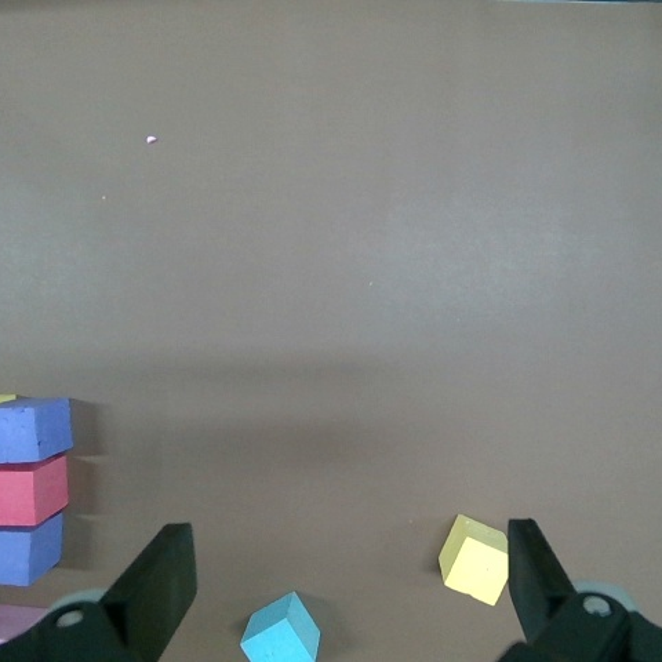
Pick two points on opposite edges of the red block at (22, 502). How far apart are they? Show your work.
Physical size ≈ 6.5 cm
Edge pixels: (19, 463), (25, 525)
Size in pixels = √((25 - 19)² + (525 - 463)²) = 62 px
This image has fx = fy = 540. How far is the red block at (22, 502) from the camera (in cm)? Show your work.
Depth = focal length · physical size / size in pixels = 540 · 6.5 / 62 = 56.6 cm
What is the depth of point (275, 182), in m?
0.598
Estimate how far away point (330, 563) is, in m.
0.625
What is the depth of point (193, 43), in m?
0.588
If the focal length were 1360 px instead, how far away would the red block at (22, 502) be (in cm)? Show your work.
Depth = focal length · physical size / size in pixels = 1360 · 6.5 / 62 = 142.6 cm
